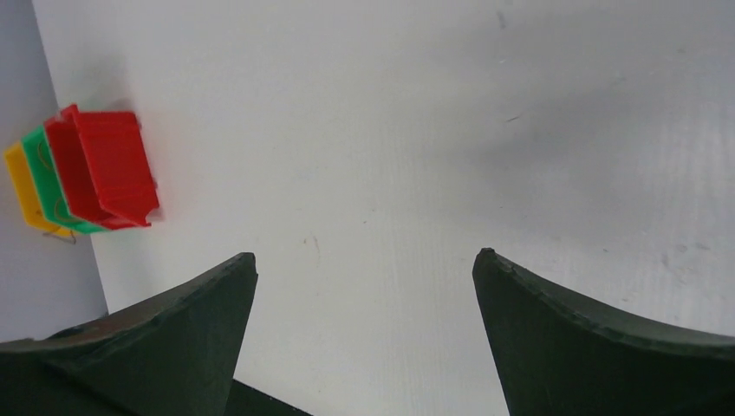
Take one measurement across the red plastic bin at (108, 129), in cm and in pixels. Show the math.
Actual span ≈ 16.7 cm
Opposite edges: (94, 112), (147, 225)
Apparent span = √((147 − 94)² + (225 − 112)²) = 125 px
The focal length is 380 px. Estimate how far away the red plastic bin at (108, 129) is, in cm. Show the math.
Distance = focal length × actual span / apparent span = 380 × 16.7 / 125 = 50.8 cm
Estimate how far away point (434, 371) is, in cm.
35.5
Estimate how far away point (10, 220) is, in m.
0.696
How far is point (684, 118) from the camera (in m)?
0.218
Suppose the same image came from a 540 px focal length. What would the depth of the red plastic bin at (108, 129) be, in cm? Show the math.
Distance = focal length × actual span / apparent span = 540 × 16.7 / 125 = 72.1 cm
